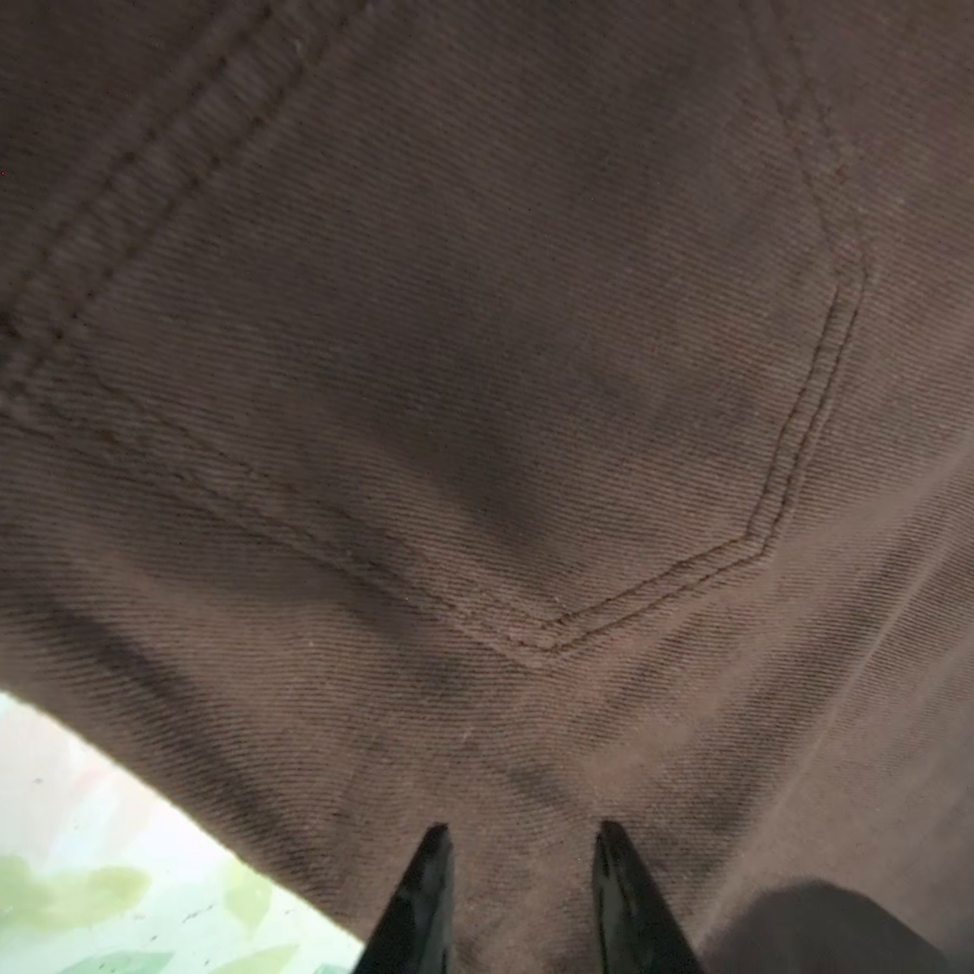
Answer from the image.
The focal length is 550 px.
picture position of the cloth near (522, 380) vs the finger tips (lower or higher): higher
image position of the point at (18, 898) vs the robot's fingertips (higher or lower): lower
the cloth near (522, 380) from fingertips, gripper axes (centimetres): 0 right / 6 up / 4 forward
